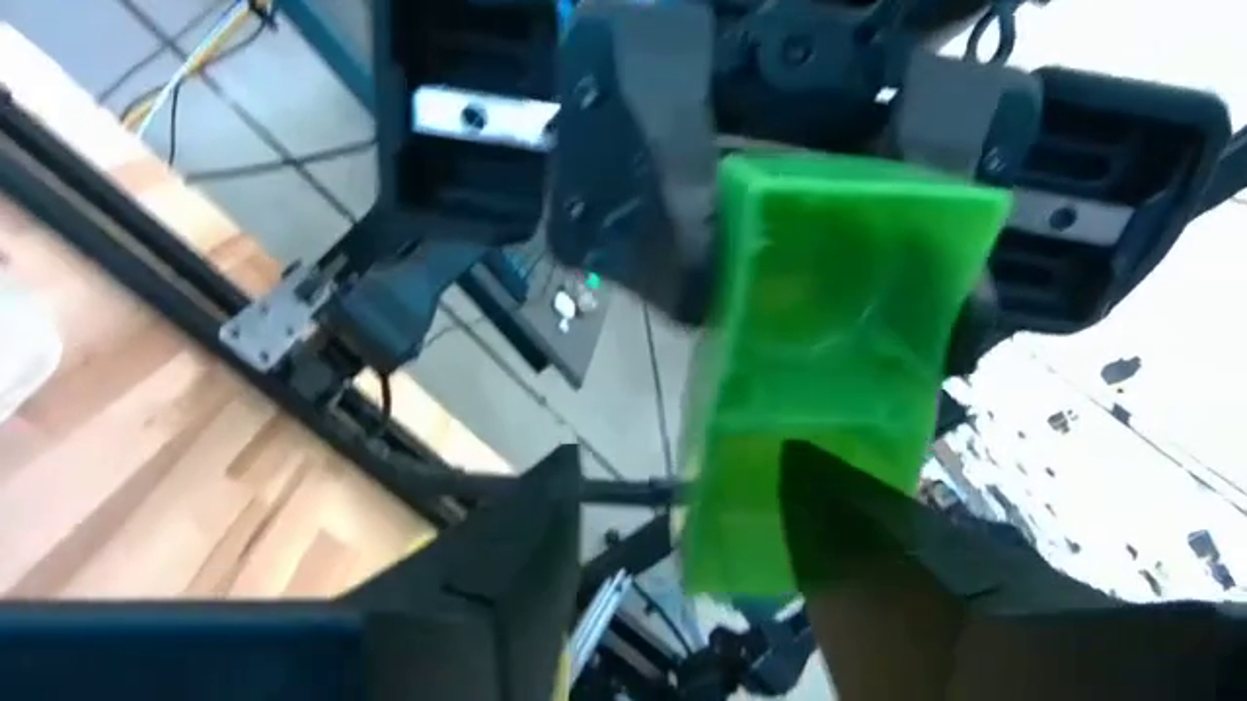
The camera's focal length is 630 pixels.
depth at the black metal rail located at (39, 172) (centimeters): 51
